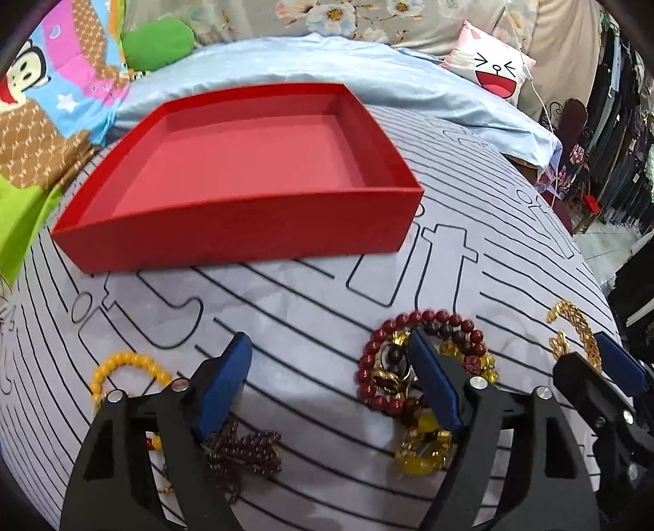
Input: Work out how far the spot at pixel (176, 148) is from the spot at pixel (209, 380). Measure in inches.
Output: Around 10.6 in, point to point.
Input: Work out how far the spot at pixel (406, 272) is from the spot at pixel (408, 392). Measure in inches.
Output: Around 2.9 in, point to point.
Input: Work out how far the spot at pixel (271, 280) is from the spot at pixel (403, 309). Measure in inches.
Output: Around 3.0 in, point to point.
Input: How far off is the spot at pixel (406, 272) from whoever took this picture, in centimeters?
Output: 15.1 cm from the camera.
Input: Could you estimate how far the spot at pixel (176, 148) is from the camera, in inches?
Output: About 9.0 in from the camera.
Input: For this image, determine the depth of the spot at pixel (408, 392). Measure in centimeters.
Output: The depth is 10.7 cm.
